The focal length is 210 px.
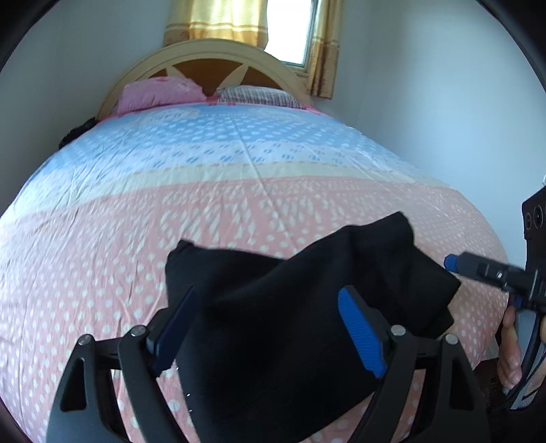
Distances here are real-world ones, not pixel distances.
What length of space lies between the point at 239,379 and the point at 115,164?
0.513 meters

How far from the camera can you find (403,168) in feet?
2.068

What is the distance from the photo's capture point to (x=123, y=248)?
21.9 centimetres

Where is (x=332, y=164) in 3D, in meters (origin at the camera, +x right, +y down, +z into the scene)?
(0.168, -0.176, 0.497)

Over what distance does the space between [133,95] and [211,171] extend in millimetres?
1150

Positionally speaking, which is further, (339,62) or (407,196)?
(339,62)

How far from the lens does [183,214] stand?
283 millimetres

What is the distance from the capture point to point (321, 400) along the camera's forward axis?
0.327ft

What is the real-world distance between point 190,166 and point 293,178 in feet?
0.689

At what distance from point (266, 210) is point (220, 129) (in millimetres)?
479

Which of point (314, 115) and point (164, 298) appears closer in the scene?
point (164, 298)

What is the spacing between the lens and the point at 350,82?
5.254 ft

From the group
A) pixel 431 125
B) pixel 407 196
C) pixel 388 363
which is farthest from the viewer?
pixel 431 125

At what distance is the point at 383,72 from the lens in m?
1.350

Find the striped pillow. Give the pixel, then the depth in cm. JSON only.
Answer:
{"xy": [256, 95], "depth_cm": 124.8}

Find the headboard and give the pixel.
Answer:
[205, 55]

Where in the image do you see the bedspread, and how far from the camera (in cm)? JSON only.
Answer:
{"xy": [102, 256], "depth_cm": 20.4}

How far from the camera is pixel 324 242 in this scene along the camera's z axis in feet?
0.603

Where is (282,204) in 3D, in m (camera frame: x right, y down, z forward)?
(0.025, -0.043, 0.325)

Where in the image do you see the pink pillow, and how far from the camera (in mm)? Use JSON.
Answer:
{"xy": [157, 92], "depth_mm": 942}

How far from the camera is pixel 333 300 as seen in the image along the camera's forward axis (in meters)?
0.142
